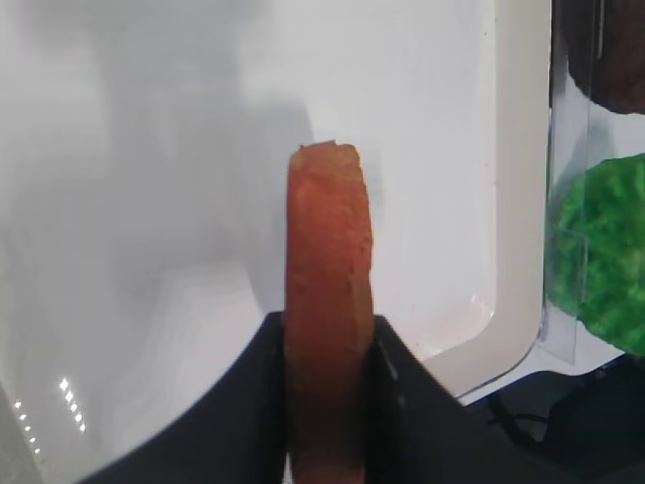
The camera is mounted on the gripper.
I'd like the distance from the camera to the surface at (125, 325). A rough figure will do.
The depth is 19 cm.
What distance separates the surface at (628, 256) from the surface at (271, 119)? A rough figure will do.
Roughly 20 cm in a straight line.
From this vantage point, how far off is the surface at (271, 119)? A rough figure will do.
I'd estimate 19 cm.
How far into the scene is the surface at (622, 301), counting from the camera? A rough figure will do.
Roughly 27 cm.
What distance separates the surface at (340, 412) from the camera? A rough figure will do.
About 9 cm.
